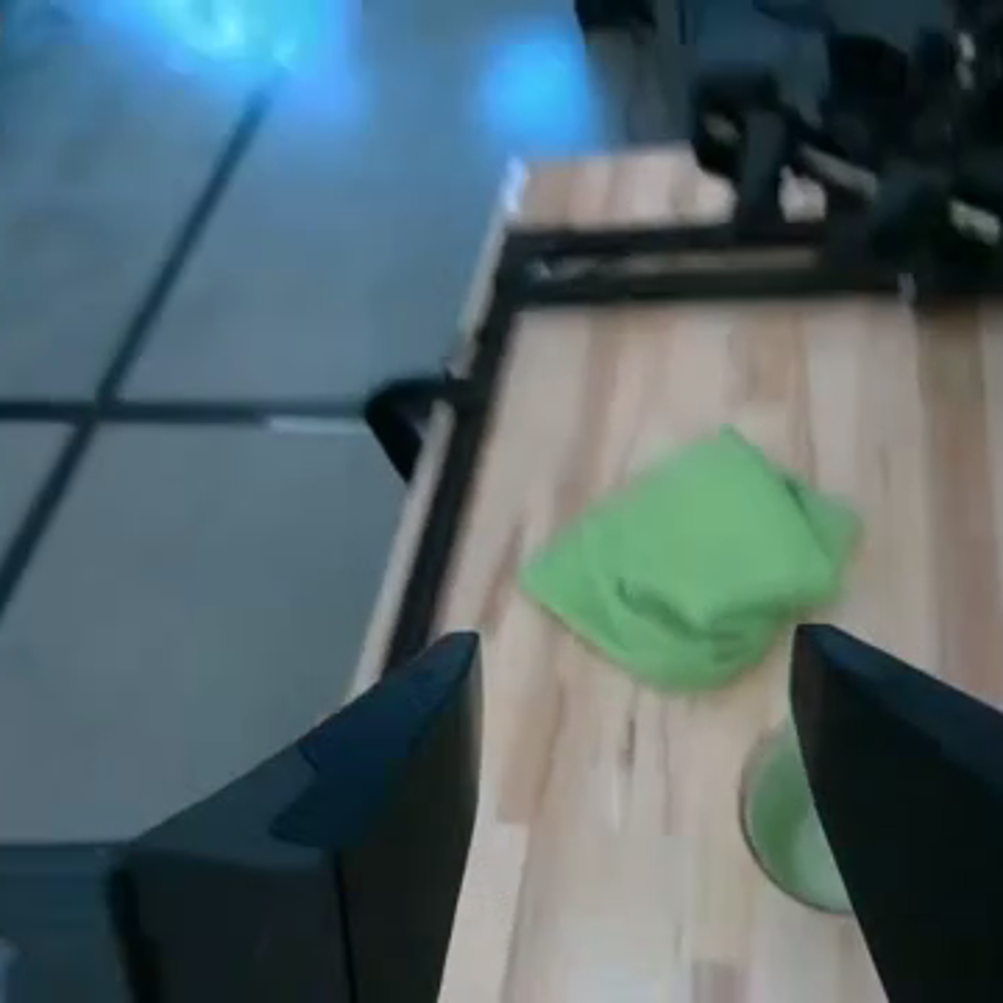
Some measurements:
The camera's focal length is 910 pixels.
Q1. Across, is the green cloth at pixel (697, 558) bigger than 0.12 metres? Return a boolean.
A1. True

